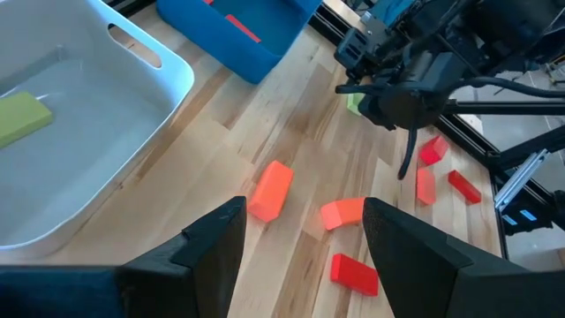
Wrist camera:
[request] A person faces the camera. To push the orange block at pixel <269, 195> toward the red block at pixel <354, 274>, which way should they slide it, their left or right?
[reply] left
[request] From the camera's view, the orange block at pixel <269, 195> is not on which side of the red block at pixel <354, 274>: left or right?
[reply] right
